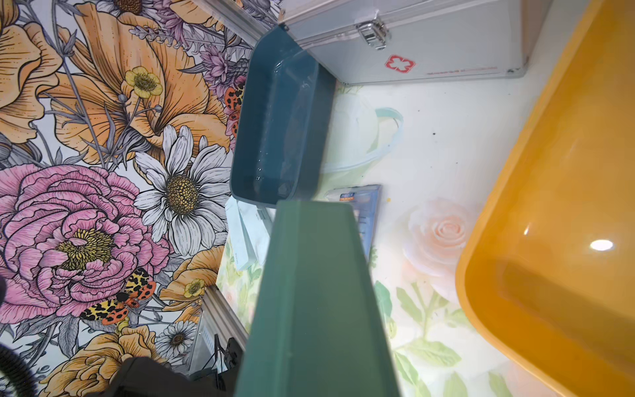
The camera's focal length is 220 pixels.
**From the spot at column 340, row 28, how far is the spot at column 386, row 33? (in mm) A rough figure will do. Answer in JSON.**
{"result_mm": 58}

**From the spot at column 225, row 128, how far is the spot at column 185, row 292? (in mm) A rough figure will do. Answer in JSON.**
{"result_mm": 482}

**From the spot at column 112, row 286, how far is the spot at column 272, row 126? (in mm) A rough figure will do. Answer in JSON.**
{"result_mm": 543}

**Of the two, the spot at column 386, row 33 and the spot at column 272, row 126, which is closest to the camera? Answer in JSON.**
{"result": "spot at column 386, row 33"}

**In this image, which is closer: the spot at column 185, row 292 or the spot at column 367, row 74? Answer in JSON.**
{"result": "spot at column 367, row 74"}

